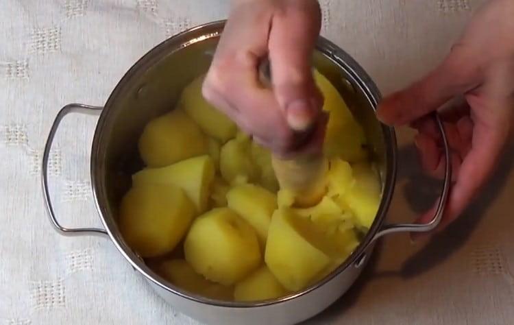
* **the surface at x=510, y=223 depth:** 80.1 centimeters
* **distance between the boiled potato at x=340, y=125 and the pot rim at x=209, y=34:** 11.6 centimeters
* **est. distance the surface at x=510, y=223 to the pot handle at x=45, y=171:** 33.5 centimeters
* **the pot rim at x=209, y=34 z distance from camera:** 79.0 centimeters
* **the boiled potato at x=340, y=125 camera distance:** 77.1 centimeters
